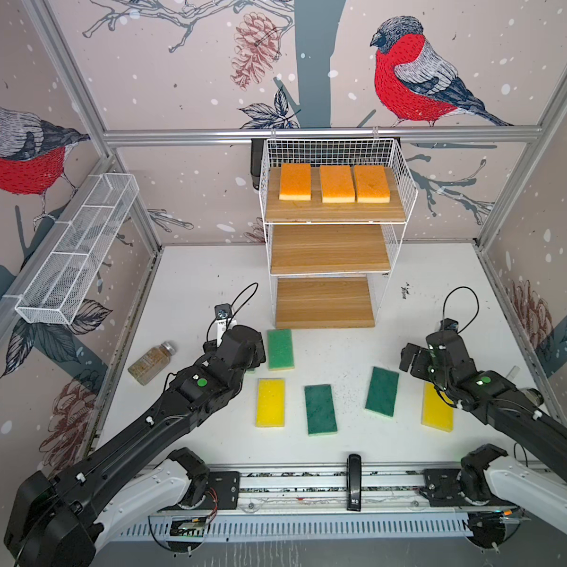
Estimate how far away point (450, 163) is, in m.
1.040
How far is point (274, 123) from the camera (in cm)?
95.6
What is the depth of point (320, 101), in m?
0.916
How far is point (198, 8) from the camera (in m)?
0.760
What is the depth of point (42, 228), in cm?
76.0
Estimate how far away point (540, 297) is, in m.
0.972
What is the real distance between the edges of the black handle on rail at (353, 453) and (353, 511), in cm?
10.5
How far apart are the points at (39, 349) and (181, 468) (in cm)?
41.2
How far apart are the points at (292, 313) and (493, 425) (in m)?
0.595
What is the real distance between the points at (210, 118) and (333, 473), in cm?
94.0
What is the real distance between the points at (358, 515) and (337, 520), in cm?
4.4
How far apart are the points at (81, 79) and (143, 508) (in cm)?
93.8
